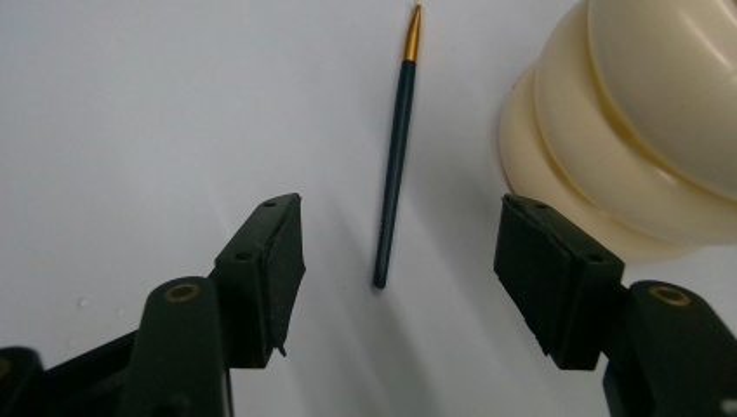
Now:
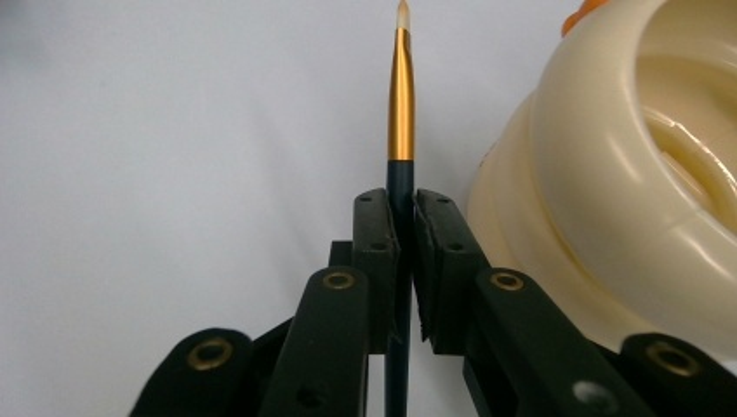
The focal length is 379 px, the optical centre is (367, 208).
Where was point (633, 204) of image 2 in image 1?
[695, 40]
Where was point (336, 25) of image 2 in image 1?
out of view
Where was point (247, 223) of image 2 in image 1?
[284, 118]
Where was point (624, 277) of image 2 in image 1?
[673, 121]
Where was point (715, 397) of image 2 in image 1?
on the gripper
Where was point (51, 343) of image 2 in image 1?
[83, 208]
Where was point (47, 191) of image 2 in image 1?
[85, 68]
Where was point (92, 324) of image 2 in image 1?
[125, 194]
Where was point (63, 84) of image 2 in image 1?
out of view
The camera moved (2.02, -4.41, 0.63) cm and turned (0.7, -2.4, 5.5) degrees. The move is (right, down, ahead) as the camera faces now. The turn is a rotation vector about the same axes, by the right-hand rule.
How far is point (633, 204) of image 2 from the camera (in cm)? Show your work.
Same point in image 1: (695, 40)
Lens distortion: small
Without the rotation = (695, 40) rotated by (-0.7, 2.4, -5.5) degrees = (703, 7)
Parallax in y = 7 - 204 = -197 px
Pixels from centre = 7 - 208 = -201 px
Depth = (focal length * move down - pixels from centre * move ahead) / parallax = (379 * (-4.41) - (-201) * 0.63) / (-197) = (-1671.39 - (-126.63)) / (-197) = -1544.76 / (-197) = 7.8 cm
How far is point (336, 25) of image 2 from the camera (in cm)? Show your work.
Same point in image 1: out of view, so can't triangulate
Depth ~ 21.3 cm
